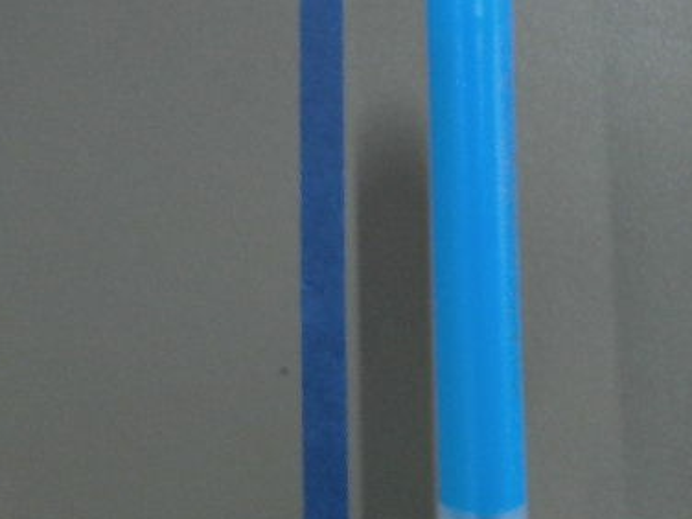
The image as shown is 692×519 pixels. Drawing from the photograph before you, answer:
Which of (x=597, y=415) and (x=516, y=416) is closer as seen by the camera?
(x=516, y=416)

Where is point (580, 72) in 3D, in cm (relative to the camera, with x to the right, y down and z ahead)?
(5.4, -4.3, 19.1)

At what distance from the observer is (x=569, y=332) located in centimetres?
18.7

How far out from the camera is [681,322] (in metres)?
0.185

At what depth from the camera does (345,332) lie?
19.1 centimetres

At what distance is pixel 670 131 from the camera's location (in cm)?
18.8

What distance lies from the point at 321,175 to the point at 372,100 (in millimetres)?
21

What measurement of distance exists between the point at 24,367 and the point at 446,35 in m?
0.120

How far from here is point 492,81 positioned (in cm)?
14.4

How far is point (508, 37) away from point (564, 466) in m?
0.095

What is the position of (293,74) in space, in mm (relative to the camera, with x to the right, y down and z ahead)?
(-12, -43, 196)

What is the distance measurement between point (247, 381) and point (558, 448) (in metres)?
0.070

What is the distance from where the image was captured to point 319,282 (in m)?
0.192

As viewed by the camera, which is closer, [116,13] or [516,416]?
[516,416]

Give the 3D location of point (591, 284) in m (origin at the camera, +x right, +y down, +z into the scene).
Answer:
(0.055, 0.006, 0.187)

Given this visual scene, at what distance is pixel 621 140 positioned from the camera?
0.189 meters

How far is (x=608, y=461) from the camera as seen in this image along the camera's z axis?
0.606 ft

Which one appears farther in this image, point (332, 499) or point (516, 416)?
point (332, 499)

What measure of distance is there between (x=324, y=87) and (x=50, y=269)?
74 millimetres

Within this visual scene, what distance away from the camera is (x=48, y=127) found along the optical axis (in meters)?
0.199

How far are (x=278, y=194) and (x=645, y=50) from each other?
0.297 feet
